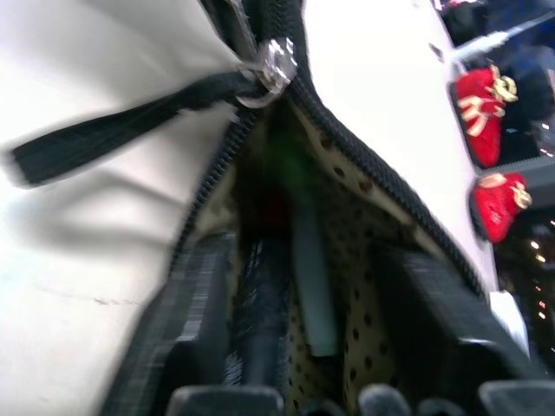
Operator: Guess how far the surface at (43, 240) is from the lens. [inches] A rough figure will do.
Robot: 4 in.
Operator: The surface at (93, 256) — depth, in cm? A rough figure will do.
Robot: 12 cm.
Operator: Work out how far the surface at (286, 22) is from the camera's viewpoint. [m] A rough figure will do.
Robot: 0.09 m.
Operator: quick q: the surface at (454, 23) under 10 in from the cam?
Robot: No.
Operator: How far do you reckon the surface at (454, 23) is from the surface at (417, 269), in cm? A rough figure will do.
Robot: 97 cm.
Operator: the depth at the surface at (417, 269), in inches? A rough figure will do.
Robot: 3 in.
